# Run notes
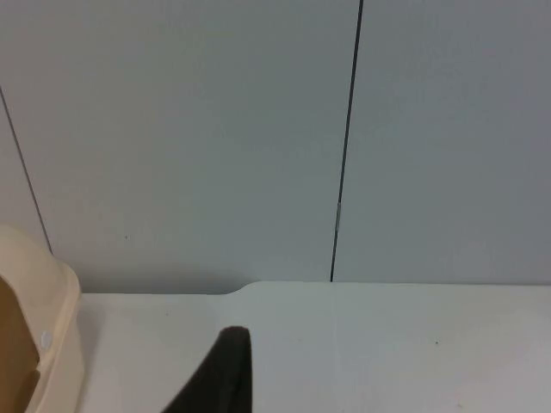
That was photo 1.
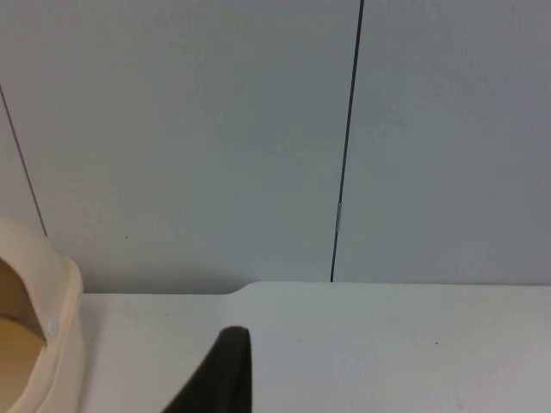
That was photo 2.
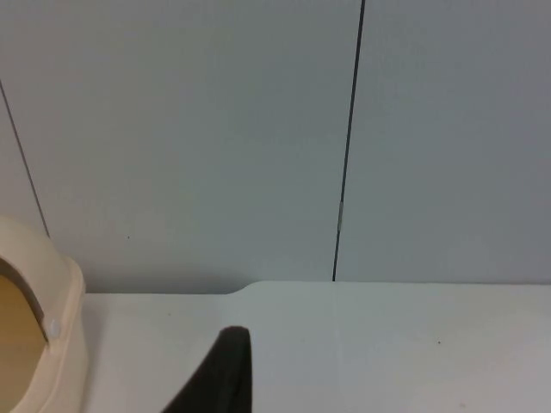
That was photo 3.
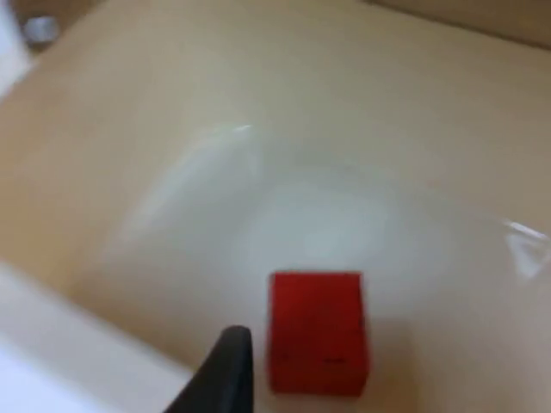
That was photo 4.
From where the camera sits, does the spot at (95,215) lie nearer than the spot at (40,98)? No
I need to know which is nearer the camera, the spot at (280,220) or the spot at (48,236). The spot at (48,236)
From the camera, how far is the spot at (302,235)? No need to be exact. 34 cm
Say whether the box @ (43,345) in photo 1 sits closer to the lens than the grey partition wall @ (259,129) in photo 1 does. Yes
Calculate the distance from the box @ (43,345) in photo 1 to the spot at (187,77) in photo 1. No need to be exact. 30 cm
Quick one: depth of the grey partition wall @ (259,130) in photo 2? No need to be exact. 59 cm
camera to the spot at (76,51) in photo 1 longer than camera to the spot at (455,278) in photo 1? No
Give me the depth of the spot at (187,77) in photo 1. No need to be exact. 55 cm
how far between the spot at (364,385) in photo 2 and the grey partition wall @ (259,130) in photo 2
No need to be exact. 32 cm
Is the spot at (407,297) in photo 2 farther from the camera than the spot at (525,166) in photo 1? Yes
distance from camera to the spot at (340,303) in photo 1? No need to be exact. 71 cm
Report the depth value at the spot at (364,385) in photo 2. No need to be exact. 61 cm
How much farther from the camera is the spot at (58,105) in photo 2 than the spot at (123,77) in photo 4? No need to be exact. 28 cm
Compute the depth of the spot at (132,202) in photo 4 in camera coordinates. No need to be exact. 34 cm
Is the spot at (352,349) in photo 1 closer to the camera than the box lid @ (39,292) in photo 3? No
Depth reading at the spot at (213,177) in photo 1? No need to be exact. 63 cm
